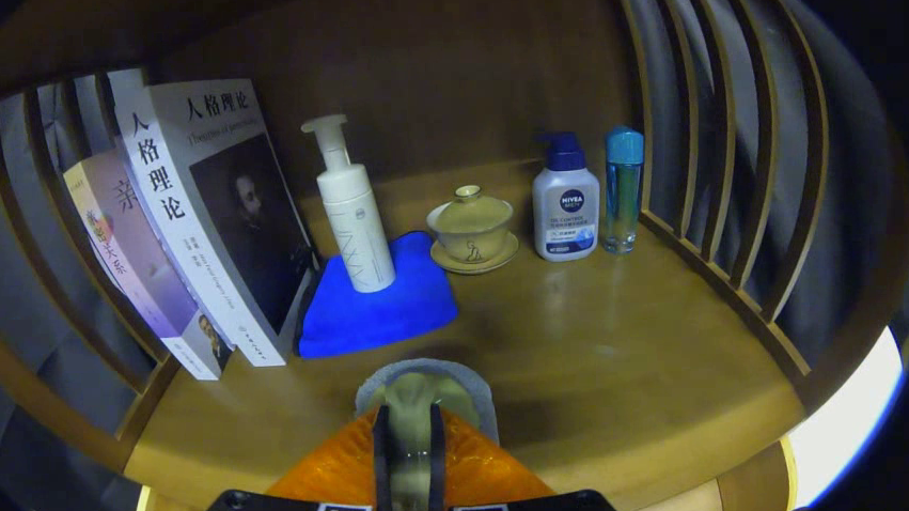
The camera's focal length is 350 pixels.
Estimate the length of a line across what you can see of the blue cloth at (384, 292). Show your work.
Actual size ≈ 12.6 cm
Endpoints: (305, 319), (445, 273)
Size in pixels = √((445 − 305)² + (319 − 273)²) = 147 px
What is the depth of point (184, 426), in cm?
21.4
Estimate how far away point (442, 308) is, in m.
0.265
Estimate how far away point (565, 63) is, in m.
0.271
